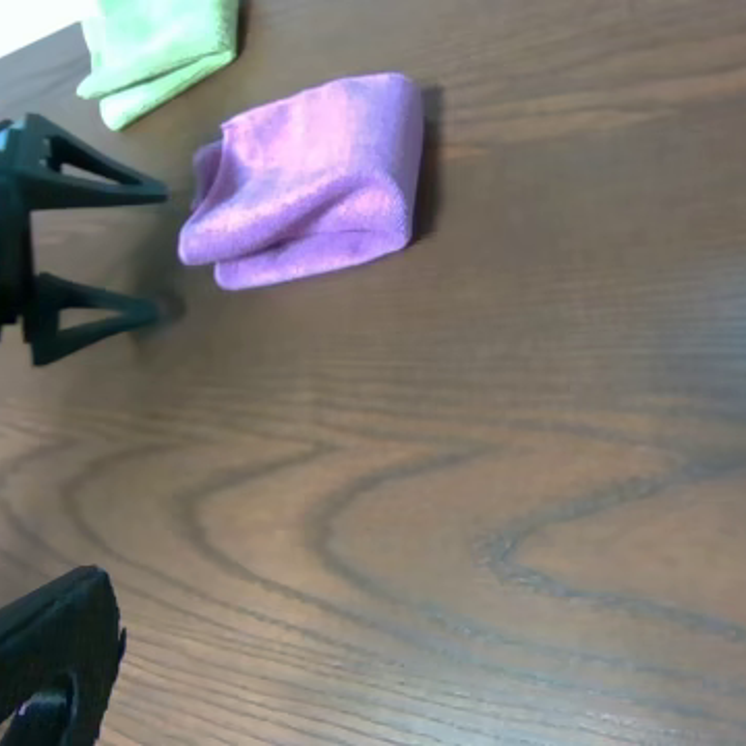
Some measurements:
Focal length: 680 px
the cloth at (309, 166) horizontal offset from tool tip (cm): left 7.2
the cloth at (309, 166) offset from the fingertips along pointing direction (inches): 12.9
